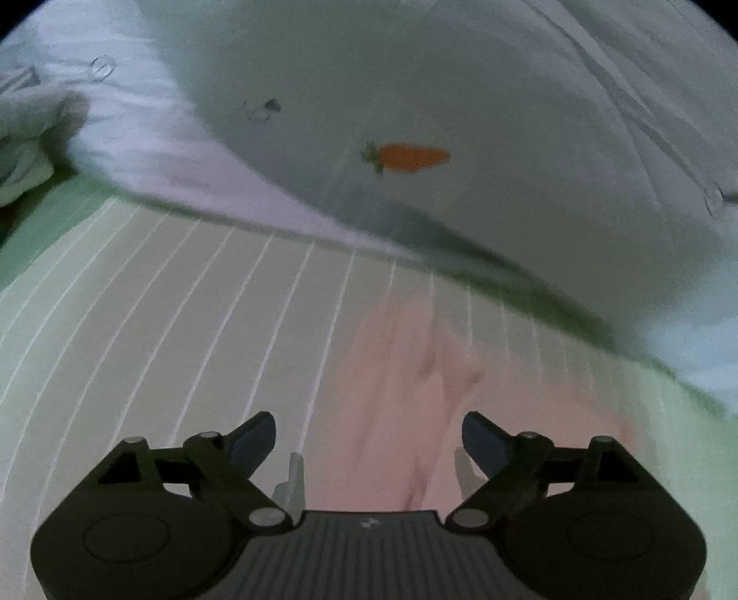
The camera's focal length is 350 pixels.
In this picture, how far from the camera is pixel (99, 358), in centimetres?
Approximately 17.5 centimetres.
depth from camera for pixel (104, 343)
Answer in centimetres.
Estimated at 18.2 centimetres.
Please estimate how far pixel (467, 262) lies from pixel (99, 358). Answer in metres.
Estimated: 0.319 metres.
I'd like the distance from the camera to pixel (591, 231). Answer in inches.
The depth is 9.4 inches.
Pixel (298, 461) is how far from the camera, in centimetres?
It's roughly 17.9 centimetres from the lens.
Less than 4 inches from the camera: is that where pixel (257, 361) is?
No.
